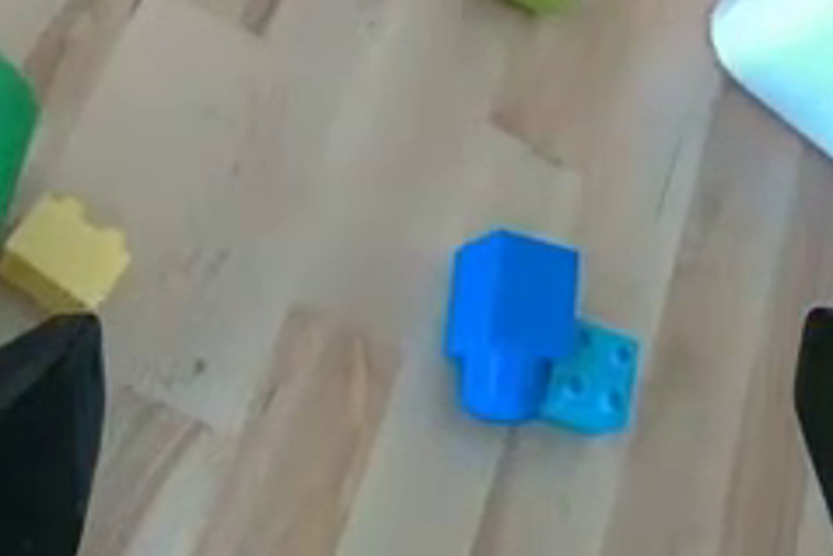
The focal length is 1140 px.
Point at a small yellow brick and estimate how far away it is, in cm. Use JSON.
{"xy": [64, 257], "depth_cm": 32.0}
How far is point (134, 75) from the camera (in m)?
0.377
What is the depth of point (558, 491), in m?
0.387
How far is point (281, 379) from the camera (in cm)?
36.5
